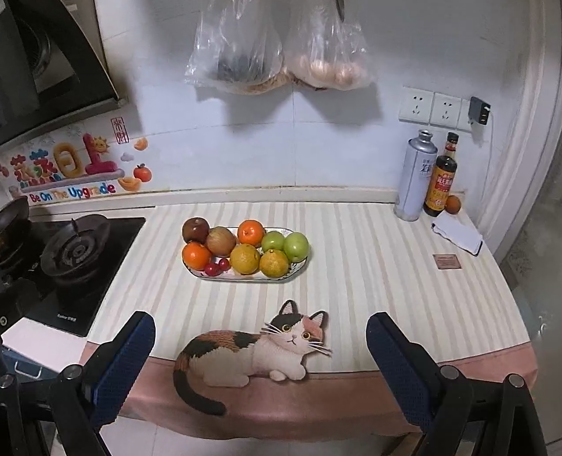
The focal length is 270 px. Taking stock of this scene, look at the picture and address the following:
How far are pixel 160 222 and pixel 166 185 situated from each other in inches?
4.52

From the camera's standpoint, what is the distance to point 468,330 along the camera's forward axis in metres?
0.442

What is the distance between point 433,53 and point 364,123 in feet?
0.883

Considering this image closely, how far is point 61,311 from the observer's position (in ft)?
1.579

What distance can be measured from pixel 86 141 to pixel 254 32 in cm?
60.0

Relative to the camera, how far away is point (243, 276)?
0.568m

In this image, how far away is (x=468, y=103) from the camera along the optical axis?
1.769 ft

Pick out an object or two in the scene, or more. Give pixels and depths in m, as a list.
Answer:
- striped cloth (371, 256): 0.614 m
- oranges (250, 233): 0.603 m
- cat mat (252, 353): 0.446 m
- green apples (295, 244): 0.556 m
- fruit plate (295, 270): 0.568 m

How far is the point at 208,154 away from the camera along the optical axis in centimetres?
69.6

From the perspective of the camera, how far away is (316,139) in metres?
0.665

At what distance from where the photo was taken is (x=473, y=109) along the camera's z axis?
1.739ft

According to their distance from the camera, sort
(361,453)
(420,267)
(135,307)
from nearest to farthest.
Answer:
(135,307) → (420,267) → (361,453)

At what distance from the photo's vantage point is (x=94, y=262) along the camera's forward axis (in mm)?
609

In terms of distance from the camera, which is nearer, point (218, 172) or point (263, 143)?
point (263, 143)

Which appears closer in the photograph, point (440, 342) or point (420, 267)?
point (440, 342)

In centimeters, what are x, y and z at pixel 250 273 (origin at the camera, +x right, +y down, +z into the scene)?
(-6.4, 9.5, 56.4)

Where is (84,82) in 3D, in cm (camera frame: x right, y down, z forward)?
(-44.2, -34.4, 43.9)

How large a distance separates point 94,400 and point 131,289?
579mm
